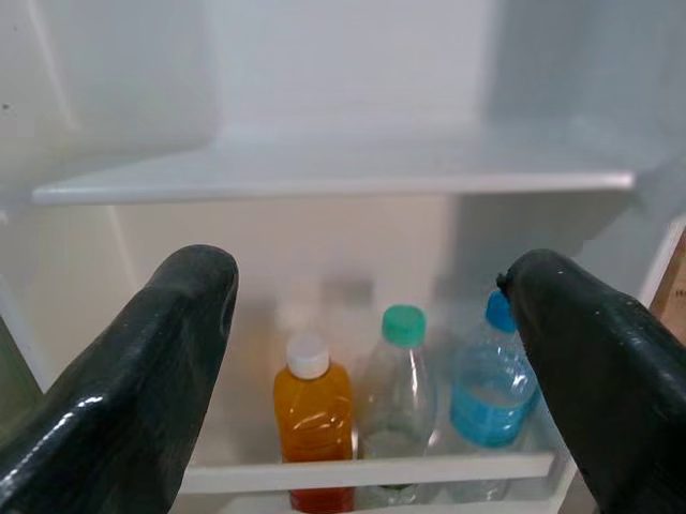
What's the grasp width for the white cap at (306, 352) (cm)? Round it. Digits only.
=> 3
